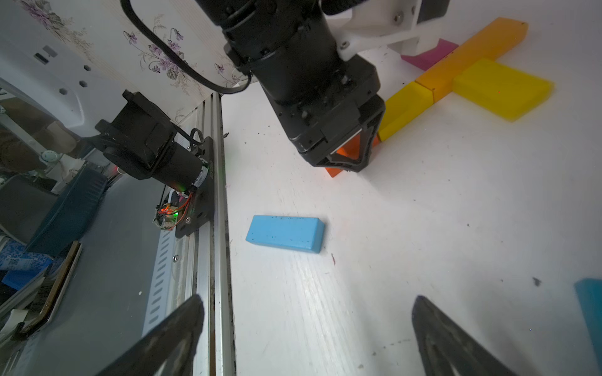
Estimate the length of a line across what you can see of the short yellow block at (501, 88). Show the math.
Physical span: about 3.8 cm
Opposite edges: (493, 112), (509, 67)
Apparent span = sqrt((509 - 493)^2 + (112 - 67)^2) = 48 px
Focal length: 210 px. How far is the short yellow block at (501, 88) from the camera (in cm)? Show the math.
Distance from the camera = focal length * physical span / apparent span = 210 * 3.8 / 48 = 16.6 cm
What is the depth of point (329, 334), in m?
0.160
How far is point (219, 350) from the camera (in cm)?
19.9
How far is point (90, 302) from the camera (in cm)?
36.8
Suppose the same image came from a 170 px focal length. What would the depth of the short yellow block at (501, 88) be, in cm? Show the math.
Distance from the camera = focal length * physical span / apparent span = 170 * 3.8 / 48 = 13.5 cm
